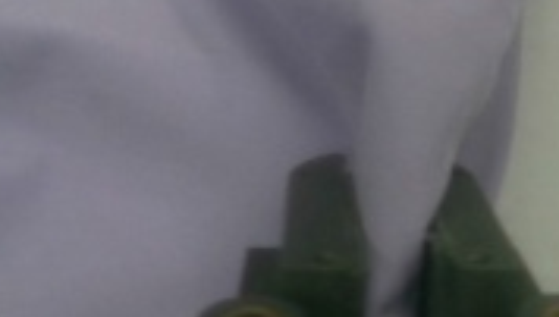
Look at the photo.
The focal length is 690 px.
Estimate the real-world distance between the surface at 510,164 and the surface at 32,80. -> 0.076 m
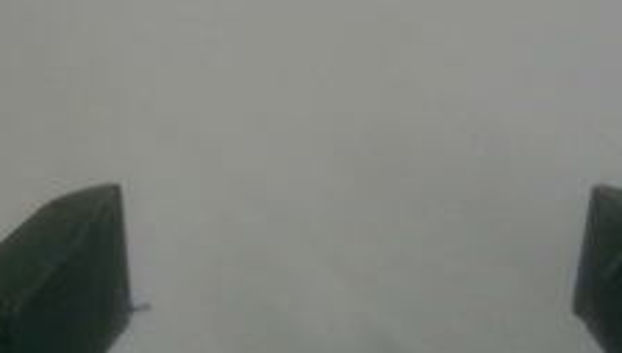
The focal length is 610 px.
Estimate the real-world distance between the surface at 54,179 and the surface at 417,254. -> 0.109 m
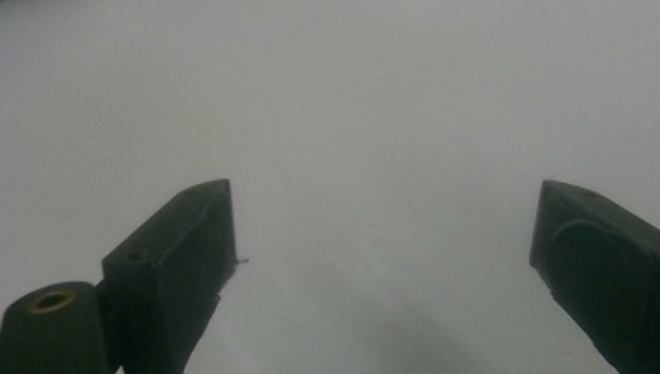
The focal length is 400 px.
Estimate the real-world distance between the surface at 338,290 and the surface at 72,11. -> 0.296 m
